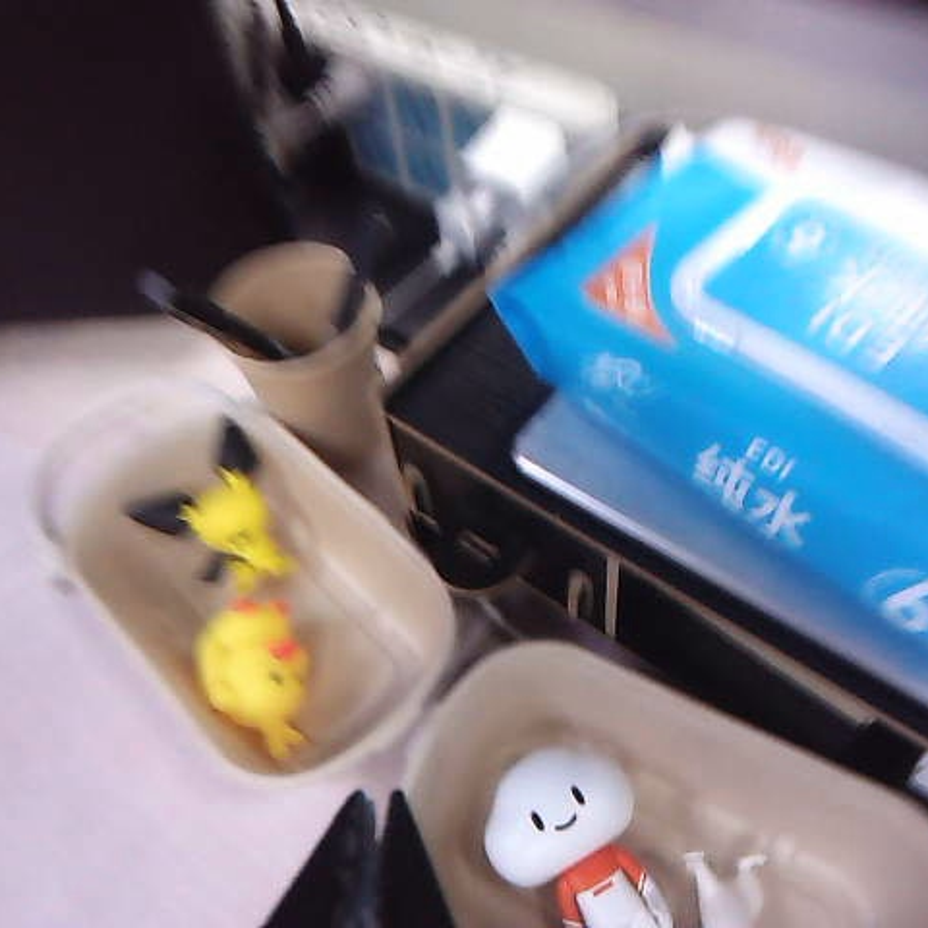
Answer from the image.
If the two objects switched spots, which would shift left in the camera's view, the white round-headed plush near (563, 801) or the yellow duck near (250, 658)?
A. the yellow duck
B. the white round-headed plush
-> B
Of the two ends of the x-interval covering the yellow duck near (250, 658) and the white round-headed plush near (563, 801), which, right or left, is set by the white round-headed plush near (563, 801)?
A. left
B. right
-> B
